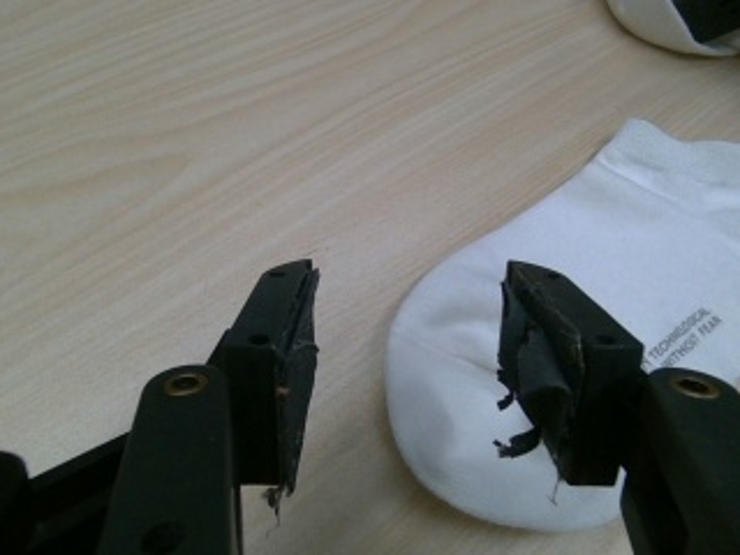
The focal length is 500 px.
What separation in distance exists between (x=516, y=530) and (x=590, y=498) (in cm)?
2.1

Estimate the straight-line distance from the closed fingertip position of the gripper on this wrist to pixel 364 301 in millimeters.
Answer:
40

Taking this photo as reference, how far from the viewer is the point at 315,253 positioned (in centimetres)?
16.0

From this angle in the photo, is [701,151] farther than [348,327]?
Yes

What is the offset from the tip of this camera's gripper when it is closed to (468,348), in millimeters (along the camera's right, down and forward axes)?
(19, 13, 33)

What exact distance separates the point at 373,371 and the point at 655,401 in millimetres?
83

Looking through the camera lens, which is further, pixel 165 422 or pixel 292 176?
pixel 292 176

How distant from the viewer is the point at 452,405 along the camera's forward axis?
135 mm

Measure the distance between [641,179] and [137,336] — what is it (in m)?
0.180

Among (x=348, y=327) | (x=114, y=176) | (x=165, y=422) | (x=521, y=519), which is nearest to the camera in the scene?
(x=165, y=422)

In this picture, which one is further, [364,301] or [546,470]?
[364,301]

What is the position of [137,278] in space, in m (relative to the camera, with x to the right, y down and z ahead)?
(-0.069, 0.000, 0.149)

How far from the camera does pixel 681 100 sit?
0.224 metres

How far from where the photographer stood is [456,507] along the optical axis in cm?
12.2

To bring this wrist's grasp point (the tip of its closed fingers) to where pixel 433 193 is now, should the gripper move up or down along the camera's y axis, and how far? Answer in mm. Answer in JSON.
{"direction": "up", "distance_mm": 38}

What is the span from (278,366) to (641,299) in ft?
0.440

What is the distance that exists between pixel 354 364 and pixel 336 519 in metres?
0.040

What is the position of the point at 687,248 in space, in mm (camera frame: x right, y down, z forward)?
(111, -10, 174)

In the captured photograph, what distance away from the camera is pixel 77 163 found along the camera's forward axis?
0.171 m

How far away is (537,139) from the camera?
7.87 inches

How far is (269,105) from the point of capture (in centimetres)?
19.6

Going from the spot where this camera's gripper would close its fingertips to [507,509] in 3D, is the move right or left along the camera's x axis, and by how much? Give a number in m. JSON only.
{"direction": "right", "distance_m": 0.024}

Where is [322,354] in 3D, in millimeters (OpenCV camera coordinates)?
(-13, 22, 141)

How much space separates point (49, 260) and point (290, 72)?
4.64 inches

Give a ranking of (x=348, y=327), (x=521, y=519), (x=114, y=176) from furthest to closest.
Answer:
(x=114, y=176), (x=348, y=327), (x=521, y=519)

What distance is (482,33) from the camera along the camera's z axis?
23.9 centimetres

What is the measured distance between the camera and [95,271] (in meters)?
0.149
